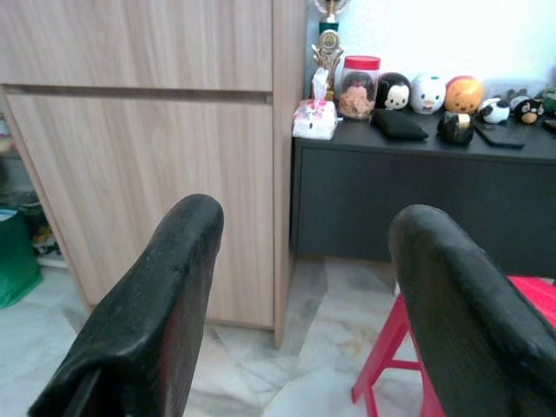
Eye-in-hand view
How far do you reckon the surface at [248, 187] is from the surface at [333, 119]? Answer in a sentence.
The distance of the surface at [248, 187] from the surface at [333, 119] is about 27.4 cm.
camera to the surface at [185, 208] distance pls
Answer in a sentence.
The picture puts the surface at [185, 208] at a depth of 9.4 cm.
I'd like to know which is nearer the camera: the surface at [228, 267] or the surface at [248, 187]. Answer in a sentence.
Weighing the surface at [228, 267] against the surface at [248, 187] for camera distance, the nearer is the surface at [248, 187].
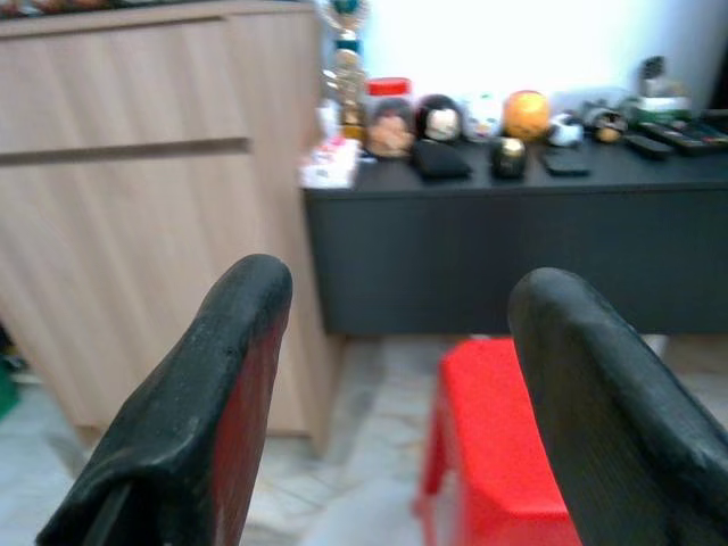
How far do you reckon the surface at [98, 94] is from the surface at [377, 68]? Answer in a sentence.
The distance of the surface at [98, 94] from the surface at [377, 68] is about 67.6 cm.
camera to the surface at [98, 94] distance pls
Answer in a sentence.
The picture puts the surface at [98, 94] at a depth of 64.0 cm.
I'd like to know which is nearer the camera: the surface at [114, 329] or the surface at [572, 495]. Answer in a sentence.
Weighing the surface at [114, 329] against the surface at [572, 495] for camera distance, the nearer is the surface at [572, 495].
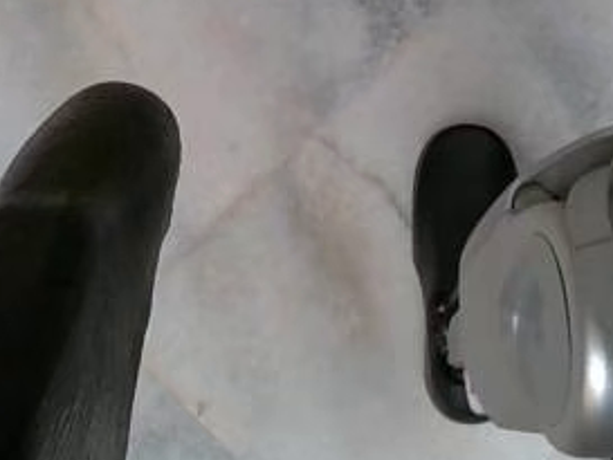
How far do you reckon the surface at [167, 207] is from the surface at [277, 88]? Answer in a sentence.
The distance of the surface at [167, 207] from the surface at [277, 88] is about 52.6 cm.
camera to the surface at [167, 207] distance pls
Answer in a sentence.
The picture puts the surface at [167, 207] at a depth of 10.5 cm.
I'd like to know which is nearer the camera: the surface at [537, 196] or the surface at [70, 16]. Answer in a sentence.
Weighing the surface at [537, 196] against the surface at [70, 16] for camera distance, the nearer is the surface at [537, 196].
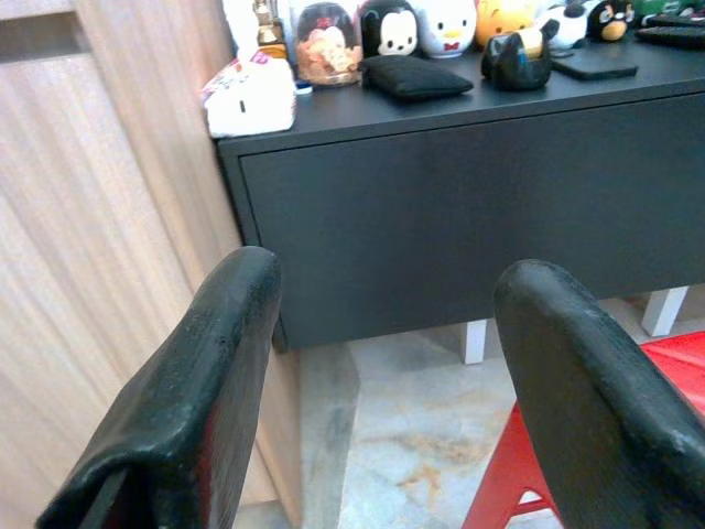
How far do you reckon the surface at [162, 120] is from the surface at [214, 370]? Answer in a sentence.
The distance of the surface at [162, 120] from the surface at [214, 370] is about 36.3 cm.
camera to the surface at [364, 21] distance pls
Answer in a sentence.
The picture puts the surface at [364, 21] at a depth of 75.5 cm.
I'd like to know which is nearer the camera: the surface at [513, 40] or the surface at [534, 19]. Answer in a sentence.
Weighing the surface at [513, 40] against the surface at [534, 19] for camera distance, the nearer is the surface at [513, 40].
